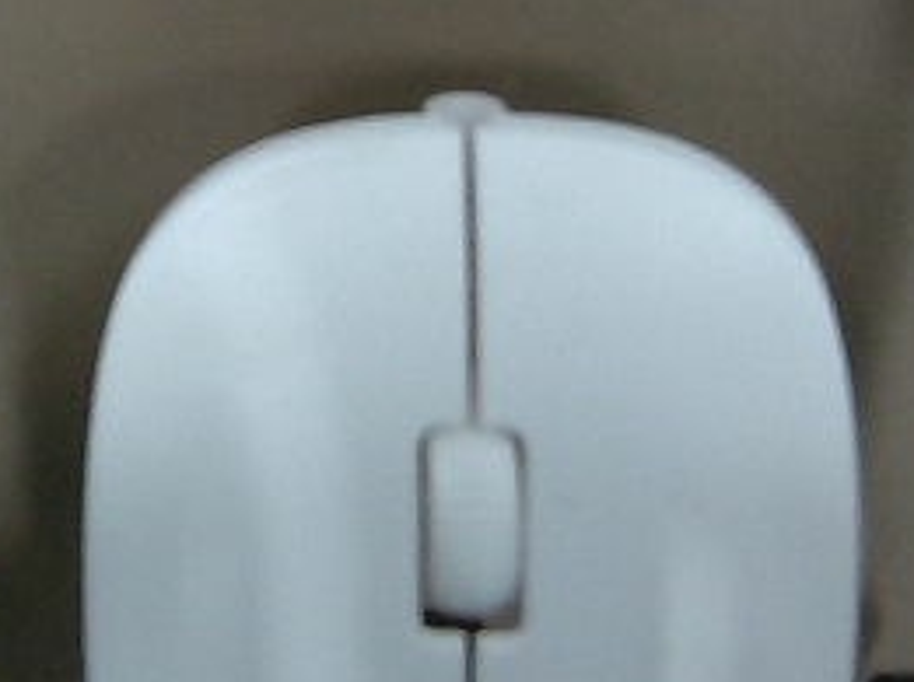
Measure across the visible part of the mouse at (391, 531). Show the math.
True size ≈ 5.6 cm
Edges: (85, 531), (859, 531)
Size in pixels = 859 - 85 = 774 px
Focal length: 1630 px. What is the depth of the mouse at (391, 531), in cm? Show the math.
Depth = focal length × true size / size in pixels = 1630 × 5.6 / 774 = 11.8 cm
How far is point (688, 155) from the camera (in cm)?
11.6
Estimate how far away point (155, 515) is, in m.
0.119
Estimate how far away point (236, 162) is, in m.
0.118
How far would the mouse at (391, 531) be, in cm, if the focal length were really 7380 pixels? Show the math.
Depth = focal length × true size / size in pixels = 7380 × 5.6 / 774 = 53.4 cm
